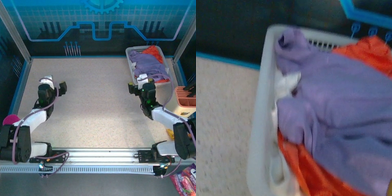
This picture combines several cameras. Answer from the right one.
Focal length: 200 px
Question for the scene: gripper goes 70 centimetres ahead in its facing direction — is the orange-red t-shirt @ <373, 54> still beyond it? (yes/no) no
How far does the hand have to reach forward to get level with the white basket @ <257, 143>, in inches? 3.1 inches
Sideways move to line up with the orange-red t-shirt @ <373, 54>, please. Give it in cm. right by 15.9 centimetres
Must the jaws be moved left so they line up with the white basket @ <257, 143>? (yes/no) yes
